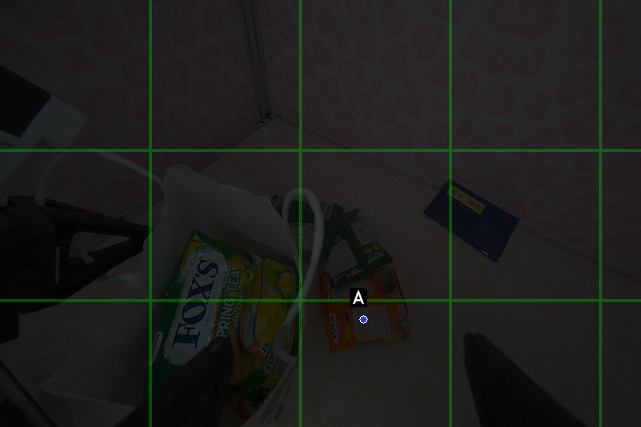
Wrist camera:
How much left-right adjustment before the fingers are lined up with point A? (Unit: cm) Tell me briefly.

3.1 centimetres right.

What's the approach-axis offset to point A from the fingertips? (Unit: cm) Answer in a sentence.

It's 23.5 centimetres.

